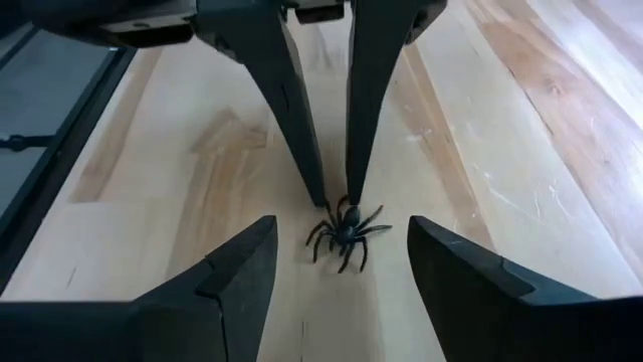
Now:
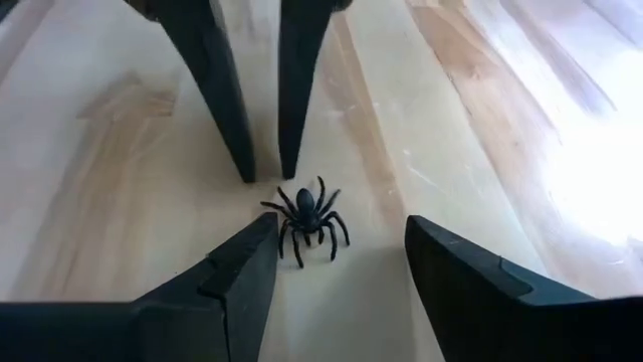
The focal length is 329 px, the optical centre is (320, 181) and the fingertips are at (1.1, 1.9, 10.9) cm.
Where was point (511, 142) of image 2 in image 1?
[601, 161]
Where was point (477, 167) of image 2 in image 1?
[564, 189]
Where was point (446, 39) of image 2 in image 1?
[520, 55]
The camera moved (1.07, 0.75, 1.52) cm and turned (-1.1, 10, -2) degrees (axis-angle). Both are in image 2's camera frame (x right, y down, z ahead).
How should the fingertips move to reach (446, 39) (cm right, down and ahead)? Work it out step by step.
In image 1: (520, 55)
Lens distortion: small
Corrected for the turn = (520, 55) rotated by (1.1, -10, 2) degrees = (453, 64)
Disparity in y = 64 - 39 = 25 px
Pixels from centre = 64 - 181 = -117 px
Depth = (focal length * move down - pixels from centre * move ahead) / disparity = (329 * 0.75 - (-117) * 1.52) / 25 = (246.75 - (-177.84)) / 25 = 424.59 / 25 = 17.0 cm
Right of the camera = (x - centre x) * depth / focal length = (446 - 320) * 17.0 / 329 = 6.5 cm
Down from the camera = (y - centre y) * depth / focal length = (39 - 181) * 17.0 / 329 = -7.3 cm
From the fingertips = (right, down, depth) - fingertips = (6.5, -7.3, 17.0) - (1.1, 1.9, 10.9) = (5.4, -9.2, 6.1) cm
Between the fingers? no
